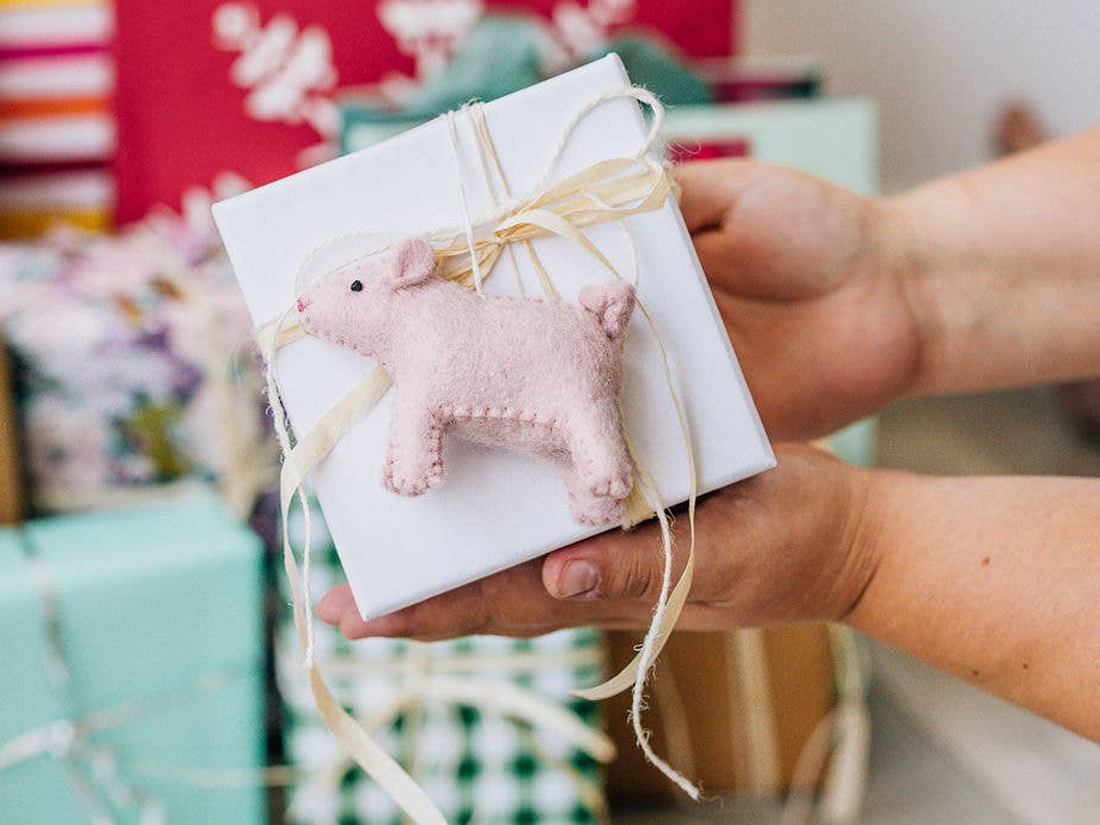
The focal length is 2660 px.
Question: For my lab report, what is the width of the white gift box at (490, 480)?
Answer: about 13.0 cm

